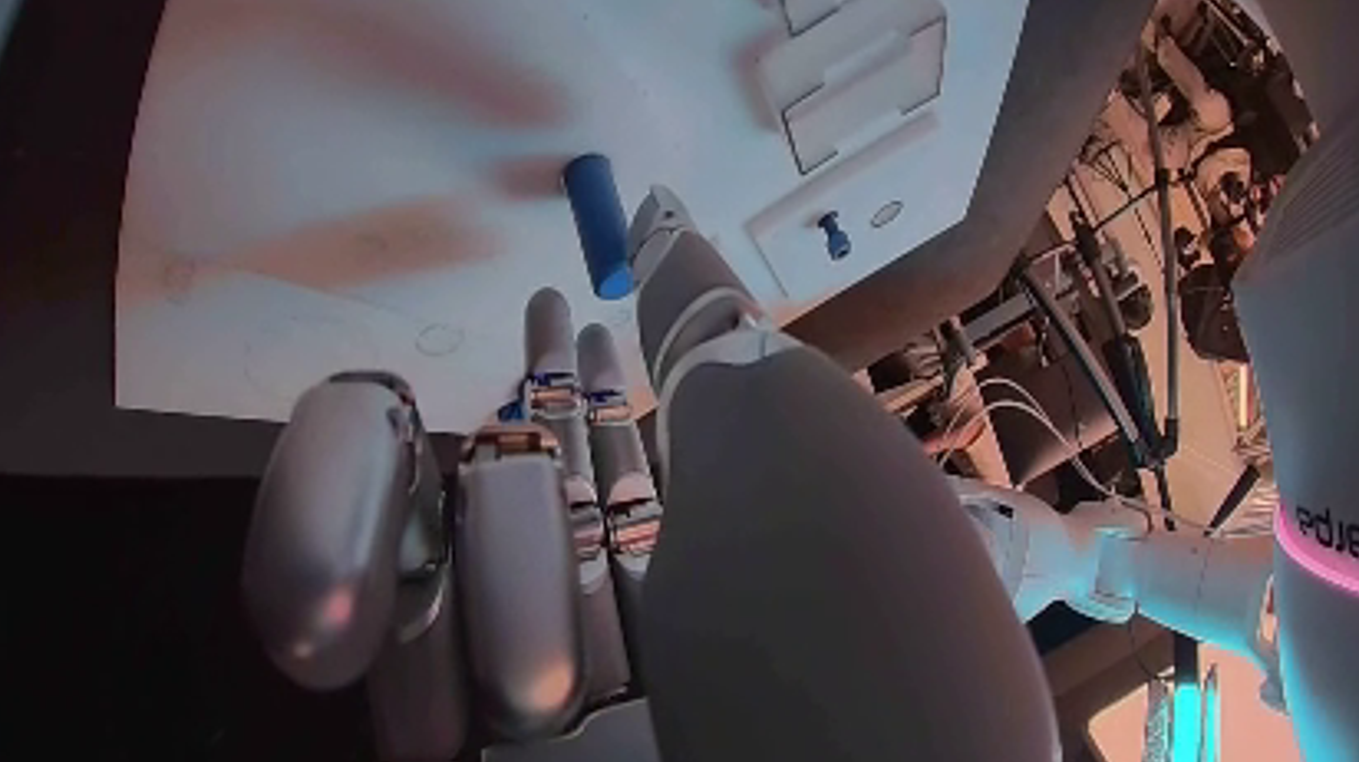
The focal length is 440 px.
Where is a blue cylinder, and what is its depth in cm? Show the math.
Position in the image: (588, 183)
Endpoints: (582, 155), (621, 299)
Apparent span = sqrt((621 - 582)**2 + (299 - 155)**2) = 149 px
Real span ~ 4.5 cm
Depth = focal length * real span / apparent span = 440 * 4.5 / 149 = 13.3 cm
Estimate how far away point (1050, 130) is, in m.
0.24
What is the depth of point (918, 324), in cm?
58.8
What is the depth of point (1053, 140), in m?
0.25
